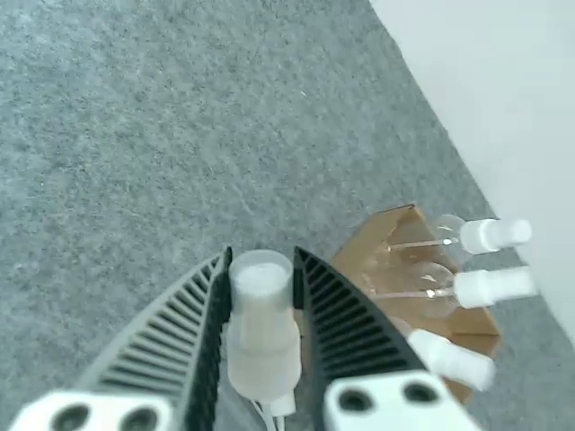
the point at 67,353 range from camera (cm):
23.7
farther from lens, the point at 457,102 or the point at 372,348:
point at 457,102
range the point at 457,102 to the point at 372,348 (cm):
41.5
viewer distance to the point at 528,104 (cm):
39.2
depth to the point at 106,28 (cm):
28.6
